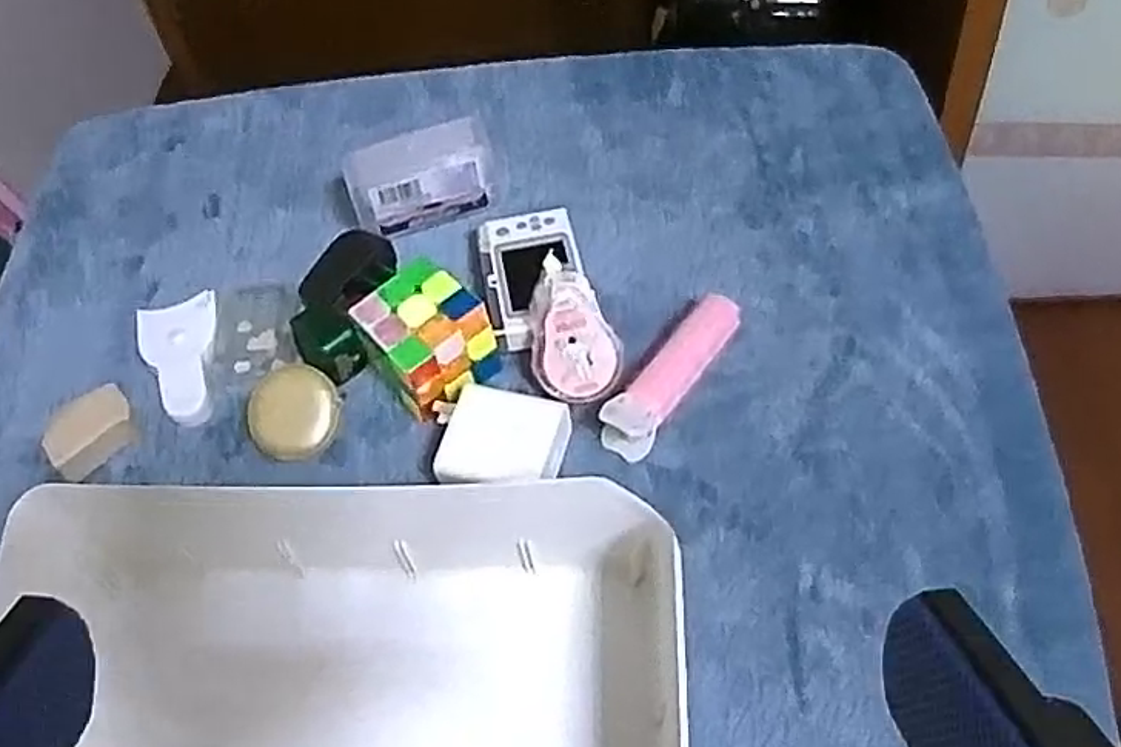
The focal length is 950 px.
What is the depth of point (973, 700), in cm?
8.8
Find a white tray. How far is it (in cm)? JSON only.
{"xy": [110, 566], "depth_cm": 46.6}
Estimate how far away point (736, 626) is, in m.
0.419
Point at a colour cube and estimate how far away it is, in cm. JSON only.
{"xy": [425, 338], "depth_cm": 47.8}
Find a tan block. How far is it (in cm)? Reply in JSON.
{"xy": [90, 430], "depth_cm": 50.9}
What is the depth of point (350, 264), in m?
0.551
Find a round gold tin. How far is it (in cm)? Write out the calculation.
Pixel: (294, 415)
Edges: (258, 449), (329, 378)
Size in pixels = √((329 − 258)² + (449 − 378)²) = 100 px
Real size ≈ 5.5 cm
Distance = focal length × real size / size in pixels = 950 × 5.5 / 100 = 52.2 cm
